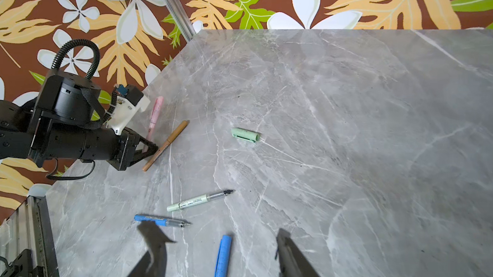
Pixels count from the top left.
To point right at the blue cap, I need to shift 0.5 cm right and 17.9 cm down.
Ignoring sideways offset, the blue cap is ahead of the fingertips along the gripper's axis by 10.9 cm.
